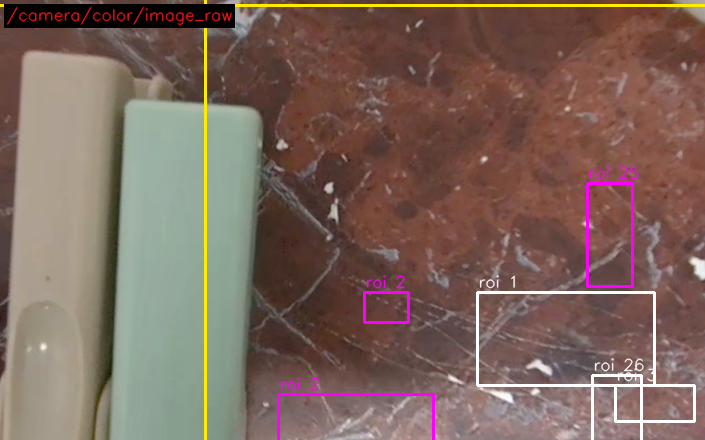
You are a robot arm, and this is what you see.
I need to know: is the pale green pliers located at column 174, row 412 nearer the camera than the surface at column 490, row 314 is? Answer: Yes
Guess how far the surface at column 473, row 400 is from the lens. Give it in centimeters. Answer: Roughly 15.4 centimetres
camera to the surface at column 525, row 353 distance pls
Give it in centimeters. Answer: Roughly 15.4 centimetres
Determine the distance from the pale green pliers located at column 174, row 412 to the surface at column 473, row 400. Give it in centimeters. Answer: Roughly 7.5 centimetres
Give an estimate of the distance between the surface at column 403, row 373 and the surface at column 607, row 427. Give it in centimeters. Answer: Roughly 4.9 centimetres
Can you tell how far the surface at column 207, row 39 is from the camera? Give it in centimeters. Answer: Roughly 14.5 centimetres
